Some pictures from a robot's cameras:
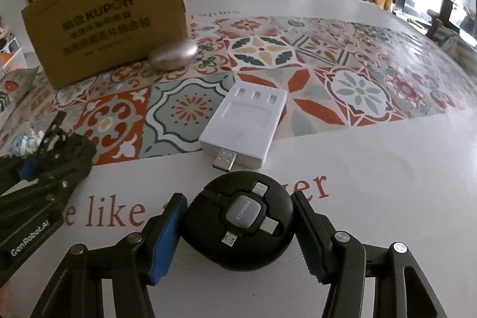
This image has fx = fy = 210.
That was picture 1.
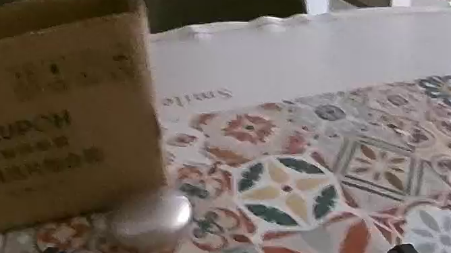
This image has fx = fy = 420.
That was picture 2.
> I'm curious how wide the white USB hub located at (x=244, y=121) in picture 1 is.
4.8cm
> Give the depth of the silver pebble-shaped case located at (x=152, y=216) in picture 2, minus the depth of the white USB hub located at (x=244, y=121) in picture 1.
12.9cm
